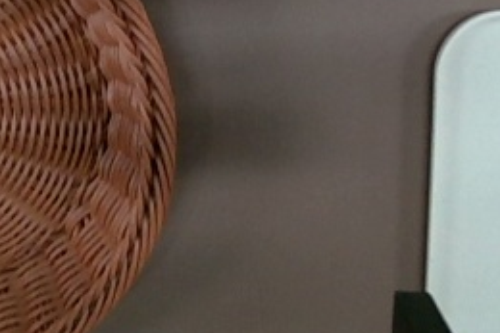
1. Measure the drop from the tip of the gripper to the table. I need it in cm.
24
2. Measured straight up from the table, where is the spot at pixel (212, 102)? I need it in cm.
0
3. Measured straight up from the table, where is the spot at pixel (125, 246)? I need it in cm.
6
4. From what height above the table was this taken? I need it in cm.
39
